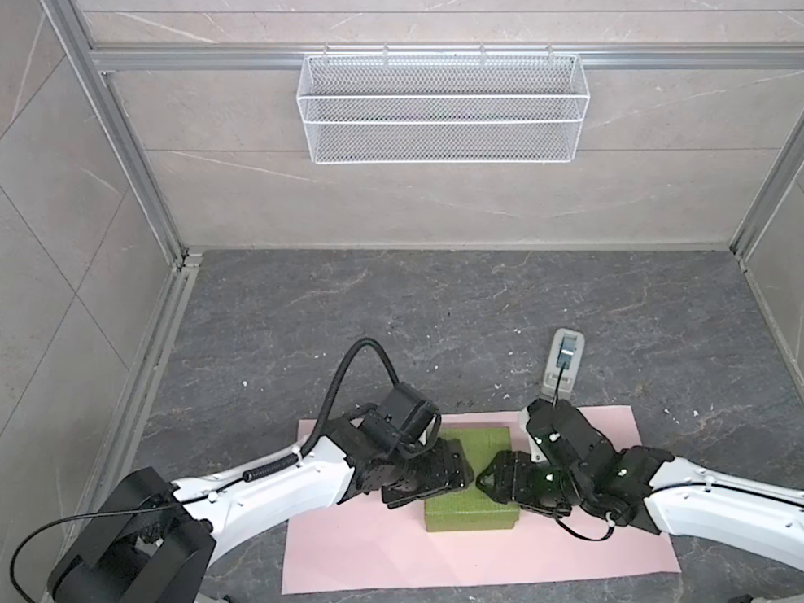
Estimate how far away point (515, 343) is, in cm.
108.1
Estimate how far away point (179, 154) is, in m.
1.091
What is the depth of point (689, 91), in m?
0.995
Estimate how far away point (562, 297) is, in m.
1.150
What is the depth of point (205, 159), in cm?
109.4
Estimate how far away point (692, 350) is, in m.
1.077
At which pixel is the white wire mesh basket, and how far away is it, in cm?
(359, 115), 95.5 cm
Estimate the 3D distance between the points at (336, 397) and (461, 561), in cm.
35.3
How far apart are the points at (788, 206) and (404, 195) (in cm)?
74.3
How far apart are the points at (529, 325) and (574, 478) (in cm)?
47.1
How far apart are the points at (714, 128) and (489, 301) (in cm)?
50.6
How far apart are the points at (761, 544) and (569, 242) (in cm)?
80.9
